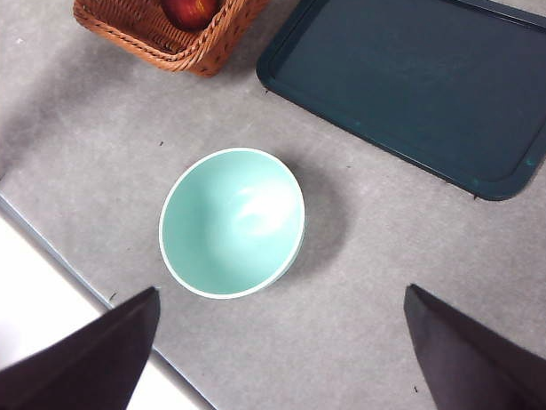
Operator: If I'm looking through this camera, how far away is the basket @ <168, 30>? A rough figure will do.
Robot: Estimated at 18 in.
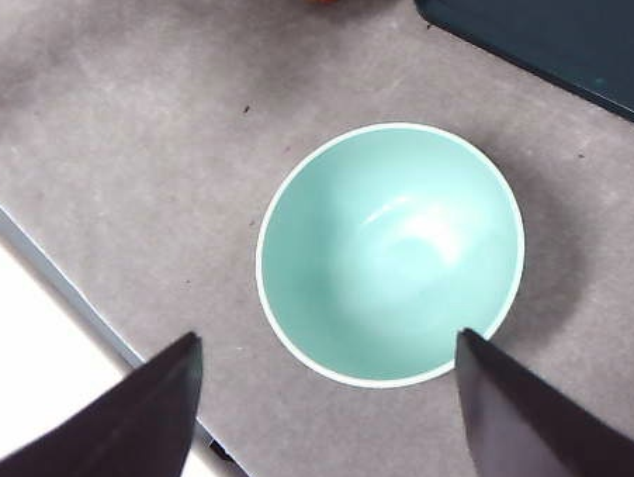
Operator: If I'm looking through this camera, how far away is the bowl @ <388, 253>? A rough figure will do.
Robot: Estimated at 13 in.
